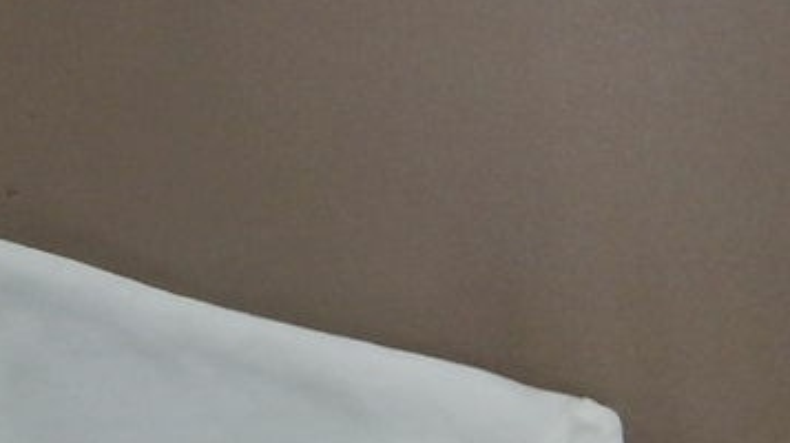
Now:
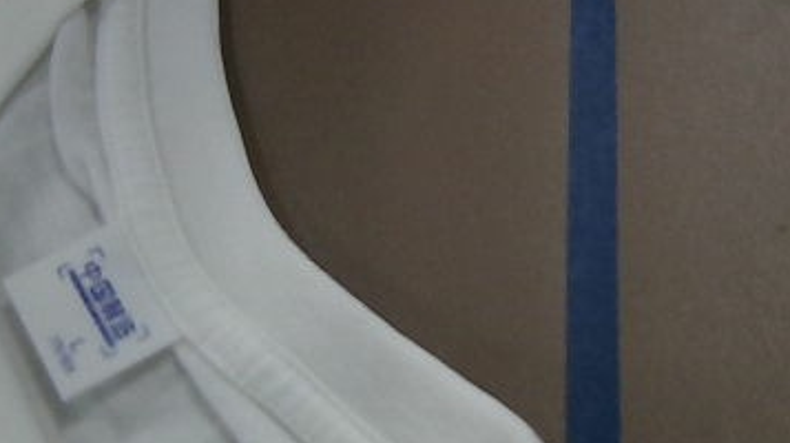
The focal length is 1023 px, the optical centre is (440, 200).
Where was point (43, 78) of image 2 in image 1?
out of view
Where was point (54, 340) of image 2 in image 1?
out of view
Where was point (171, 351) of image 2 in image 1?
out of view
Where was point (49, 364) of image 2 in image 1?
out of view
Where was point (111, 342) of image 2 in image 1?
out of view
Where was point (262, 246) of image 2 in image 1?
out of view
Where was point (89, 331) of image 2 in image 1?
out of view
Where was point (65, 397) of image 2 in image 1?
out of view
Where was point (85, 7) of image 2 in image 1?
out of view
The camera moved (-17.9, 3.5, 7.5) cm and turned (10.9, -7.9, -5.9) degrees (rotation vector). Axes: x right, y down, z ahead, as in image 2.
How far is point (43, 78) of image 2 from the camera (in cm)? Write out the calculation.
Match in image 1: out of view, so can't triangulate
Depth by eye ≈ 23.1 cm
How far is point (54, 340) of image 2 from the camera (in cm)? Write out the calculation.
Match in image 1: out of view, so can't triangulate
Depth by eye ≈ 20.3 cm
